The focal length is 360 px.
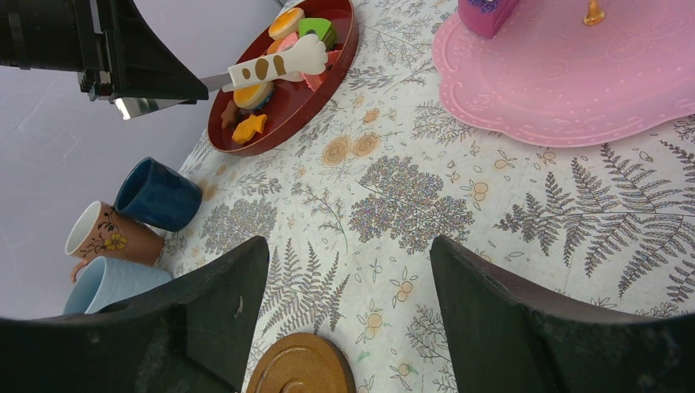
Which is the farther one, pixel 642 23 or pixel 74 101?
pixel 74 101

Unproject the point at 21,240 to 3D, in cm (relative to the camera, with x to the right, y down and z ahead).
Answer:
(-52.0, 6.3, 55.4)

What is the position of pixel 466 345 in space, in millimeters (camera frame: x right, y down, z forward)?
(34, 43, 105)

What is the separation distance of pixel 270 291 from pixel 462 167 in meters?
0.22

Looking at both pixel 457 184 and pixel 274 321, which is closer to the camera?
pixel 457 184

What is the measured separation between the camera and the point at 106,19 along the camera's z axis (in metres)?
0.29

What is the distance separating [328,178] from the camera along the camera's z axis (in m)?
0.39

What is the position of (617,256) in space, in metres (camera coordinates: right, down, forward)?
(0.155, 0.033, 0.204)

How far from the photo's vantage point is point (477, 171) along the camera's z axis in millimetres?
284

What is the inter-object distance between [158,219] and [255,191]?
161 millimetres

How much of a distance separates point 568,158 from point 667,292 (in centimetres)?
10.0

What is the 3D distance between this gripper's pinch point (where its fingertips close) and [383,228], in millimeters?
166

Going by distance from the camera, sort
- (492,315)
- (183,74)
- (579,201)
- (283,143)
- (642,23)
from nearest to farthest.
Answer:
(492,315)
(579,201)
(642,23)
(183,74)
(283,143)

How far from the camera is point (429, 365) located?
0.779 ft

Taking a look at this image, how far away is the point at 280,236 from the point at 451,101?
22.3 cm

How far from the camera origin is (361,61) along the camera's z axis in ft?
1.49

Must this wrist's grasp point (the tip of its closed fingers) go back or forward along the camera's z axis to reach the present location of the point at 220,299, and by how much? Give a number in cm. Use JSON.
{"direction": "back", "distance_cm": 5.3}

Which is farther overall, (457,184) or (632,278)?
(457,184)

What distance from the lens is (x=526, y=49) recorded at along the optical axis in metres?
0.30

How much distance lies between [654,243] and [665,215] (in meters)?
0.02

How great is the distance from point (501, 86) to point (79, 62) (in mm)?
352

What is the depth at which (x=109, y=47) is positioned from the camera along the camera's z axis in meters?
0.28

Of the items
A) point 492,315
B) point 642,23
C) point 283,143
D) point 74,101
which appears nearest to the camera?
point 492,315

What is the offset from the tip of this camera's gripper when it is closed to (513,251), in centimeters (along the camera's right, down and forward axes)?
(11.1, 1.6, 9.0)

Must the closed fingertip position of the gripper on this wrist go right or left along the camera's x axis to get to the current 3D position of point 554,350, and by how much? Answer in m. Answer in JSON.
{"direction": "right", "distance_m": 0.035}

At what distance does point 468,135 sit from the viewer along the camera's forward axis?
0.998 feet

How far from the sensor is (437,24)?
1.313 feet
